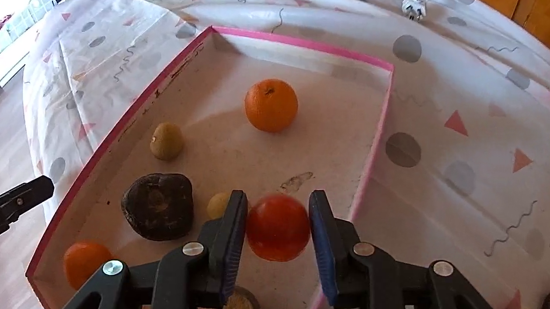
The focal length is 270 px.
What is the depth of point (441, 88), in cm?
22.4
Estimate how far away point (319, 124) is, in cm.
21.0
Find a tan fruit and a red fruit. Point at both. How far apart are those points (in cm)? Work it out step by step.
Tan fruit: at (168, 142), depth ≈ 19.1 cm
Red fruit: at (279, 228), depth ≈ 10.4 cm
Gap in the image plane ≈ 8.8 cm
Depth gap = 19.1 - 10.4 = 8.7 cm
Distance = √(gap in the image plane² + depth gap²) = √(8.8² + 8.7²) = 12.4 cm
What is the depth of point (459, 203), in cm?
16.4
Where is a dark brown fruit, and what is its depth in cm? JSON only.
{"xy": [159, 208], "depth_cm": 15.3}
